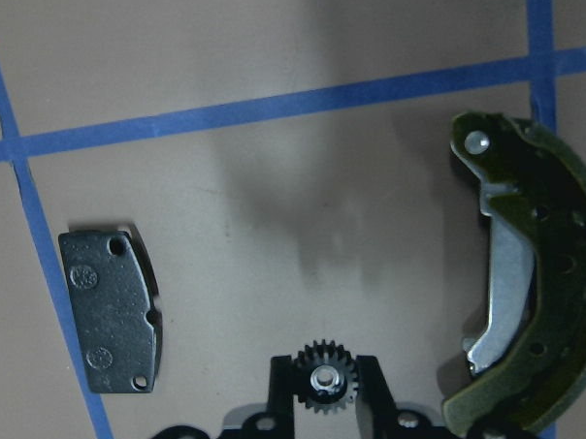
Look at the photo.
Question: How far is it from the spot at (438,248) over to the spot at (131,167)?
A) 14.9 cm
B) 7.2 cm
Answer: A

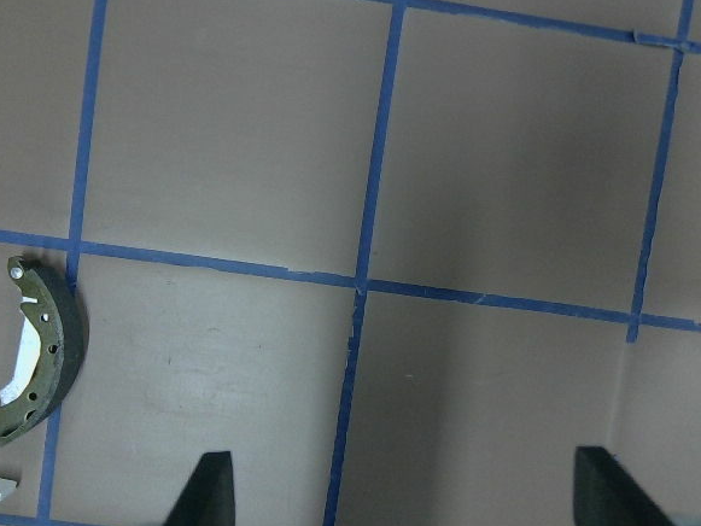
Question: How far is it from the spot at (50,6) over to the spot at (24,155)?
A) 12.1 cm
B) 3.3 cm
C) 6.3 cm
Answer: A

